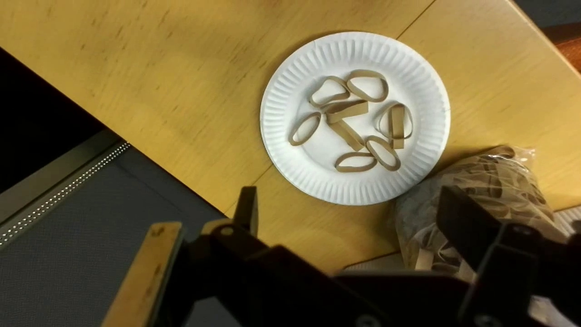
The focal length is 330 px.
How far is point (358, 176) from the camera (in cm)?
44.8
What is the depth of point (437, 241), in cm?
32.4
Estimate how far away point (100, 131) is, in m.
0.54
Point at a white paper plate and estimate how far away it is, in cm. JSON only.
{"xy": [342, 52], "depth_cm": 37.4}
